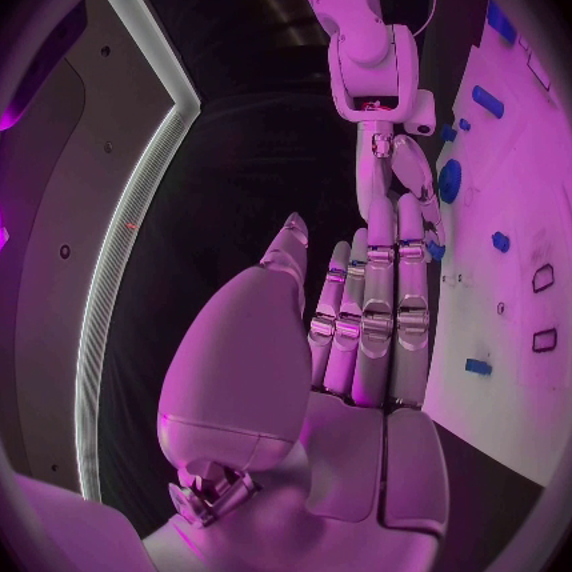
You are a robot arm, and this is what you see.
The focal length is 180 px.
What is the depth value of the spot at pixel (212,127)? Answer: About 890 mm.
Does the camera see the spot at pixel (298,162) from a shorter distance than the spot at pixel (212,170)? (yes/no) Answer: Yes.
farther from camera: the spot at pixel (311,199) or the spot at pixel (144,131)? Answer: The spot at pixel (144,131).
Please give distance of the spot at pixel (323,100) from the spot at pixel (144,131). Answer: About 1087 mm.
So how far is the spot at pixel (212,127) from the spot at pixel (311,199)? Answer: About 774 mm.
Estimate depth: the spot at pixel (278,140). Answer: About 747 mm.
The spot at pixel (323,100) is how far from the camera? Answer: About 735 mm.
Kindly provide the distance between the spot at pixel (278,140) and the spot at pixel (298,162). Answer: About 158 mm.
